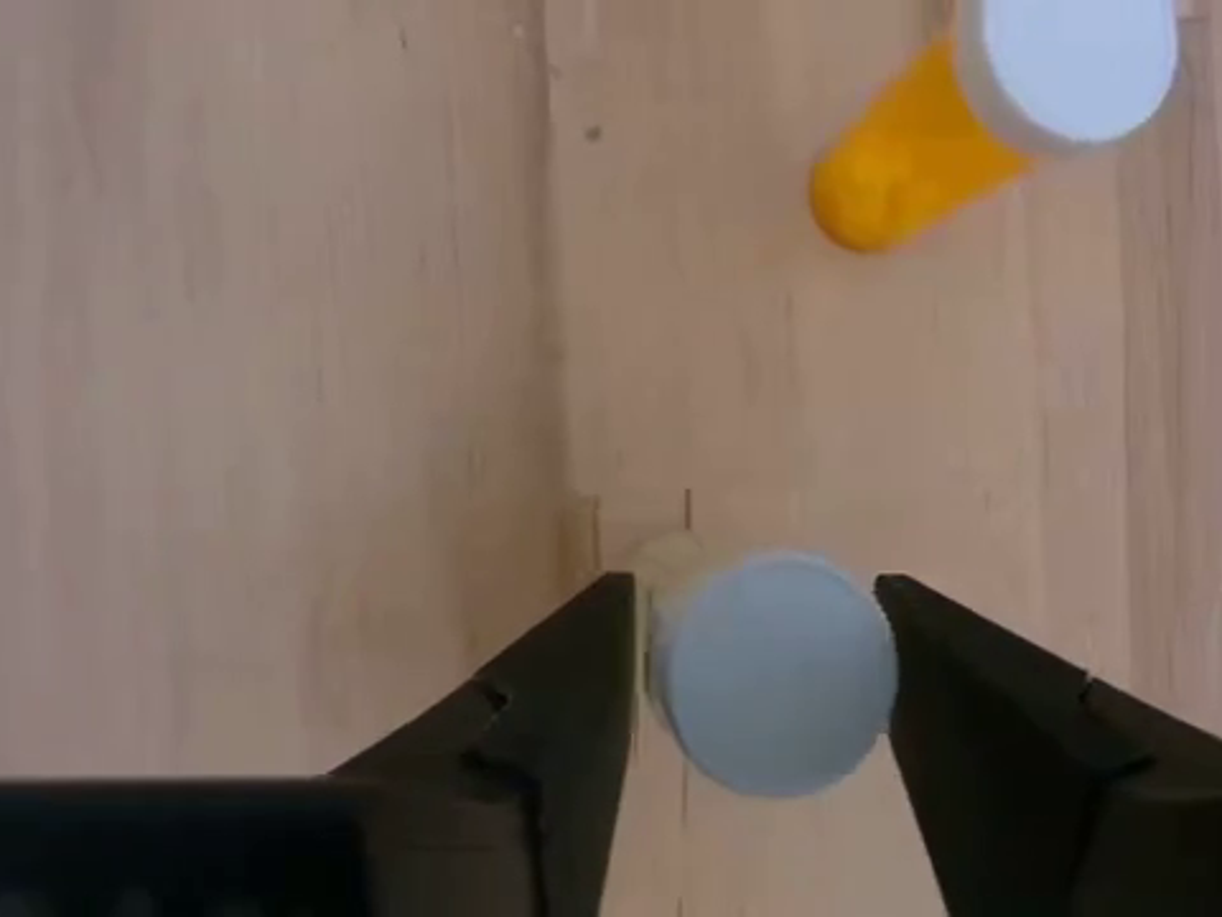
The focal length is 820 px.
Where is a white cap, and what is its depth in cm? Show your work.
Position in the image: (1067, 62)
Opposite edges: (961, 77), (1172, 77)
Apparent size = 1172 - 961 = 211 px
True size ≈ 2.5 cm
Depth = focal length × true size / apparent size = 820 × 2.5 / 211 = 9.7 cm
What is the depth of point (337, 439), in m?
0.13
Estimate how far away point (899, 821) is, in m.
0.15
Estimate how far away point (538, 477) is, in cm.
14.0
